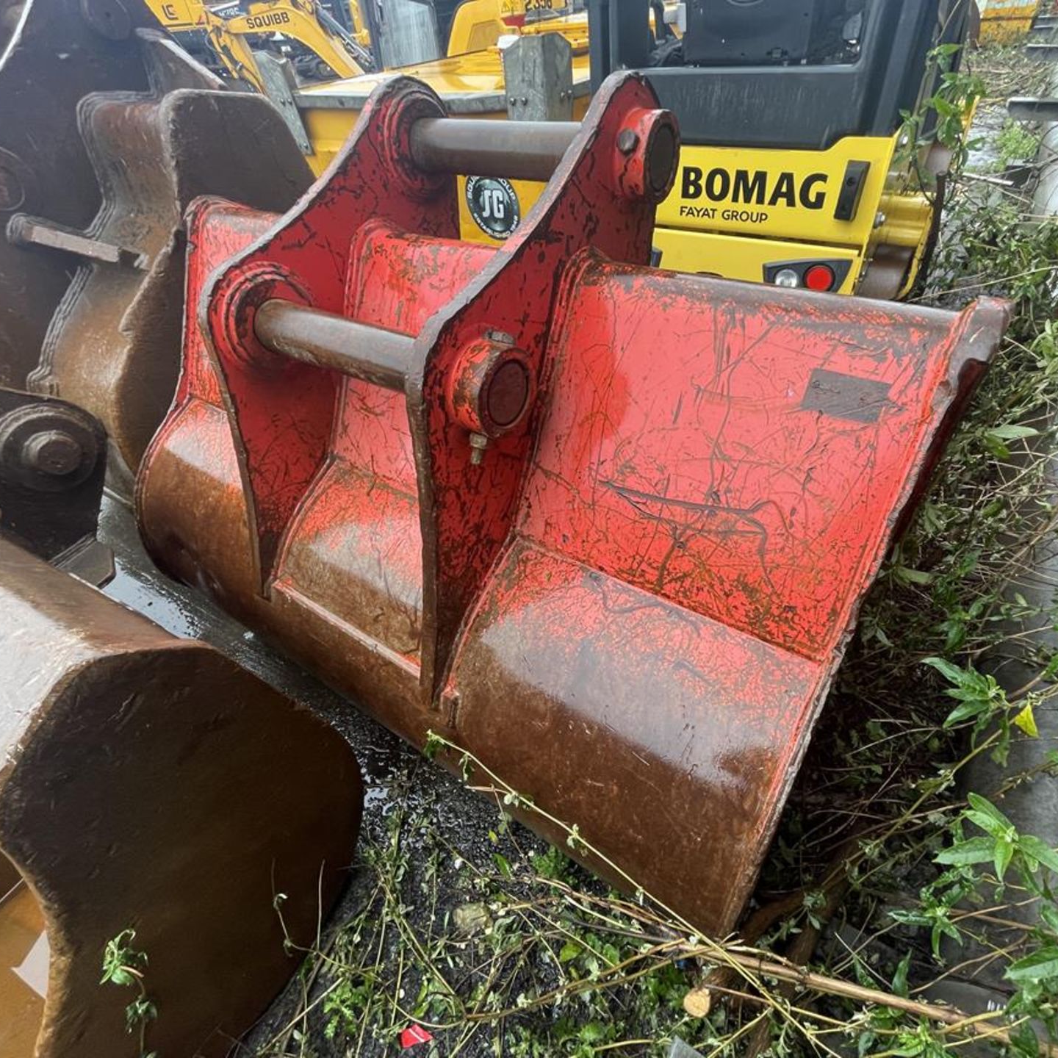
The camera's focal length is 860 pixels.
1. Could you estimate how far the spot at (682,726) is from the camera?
4.5 feet
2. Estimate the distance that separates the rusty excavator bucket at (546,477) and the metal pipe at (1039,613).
3.6 feet
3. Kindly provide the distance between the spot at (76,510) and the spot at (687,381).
5.1 feet
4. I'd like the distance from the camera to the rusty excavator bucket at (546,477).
5.3 feet
